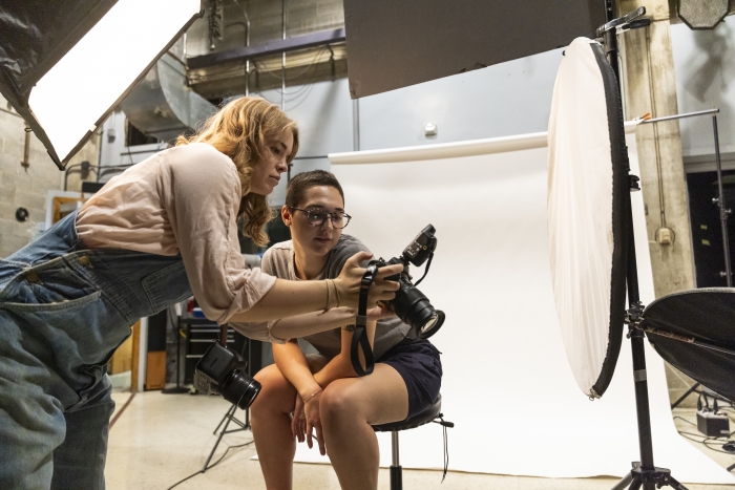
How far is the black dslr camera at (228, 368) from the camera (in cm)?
105.2
